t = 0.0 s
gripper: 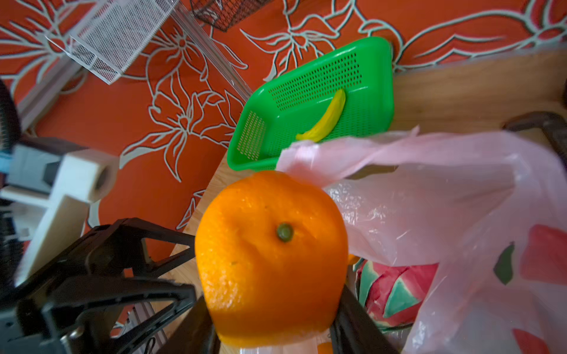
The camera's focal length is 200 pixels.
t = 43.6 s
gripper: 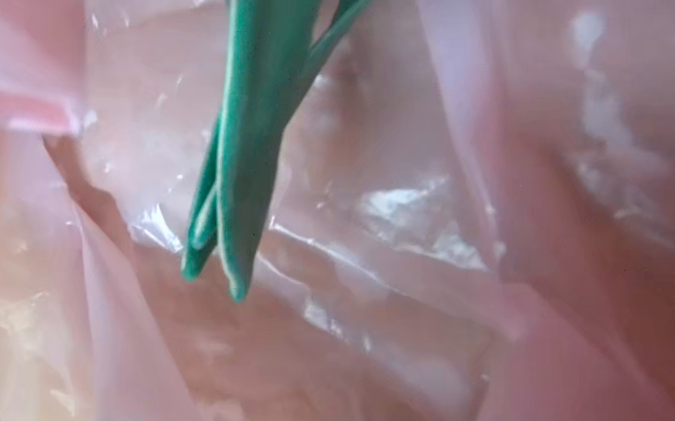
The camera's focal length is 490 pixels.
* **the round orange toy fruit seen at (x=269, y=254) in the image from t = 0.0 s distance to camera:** 7.3 centimeters.
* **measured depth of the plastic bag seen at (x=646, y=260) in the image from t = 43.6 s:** 11.3 centimeters.
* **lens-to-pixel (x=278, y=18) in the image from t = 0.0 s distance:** 49.0 centimeters.
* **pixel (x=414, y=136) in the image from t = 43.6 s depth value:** 12.2 centimeters.
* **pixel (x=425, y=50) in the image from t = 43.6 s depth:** 12.0 centimeters.
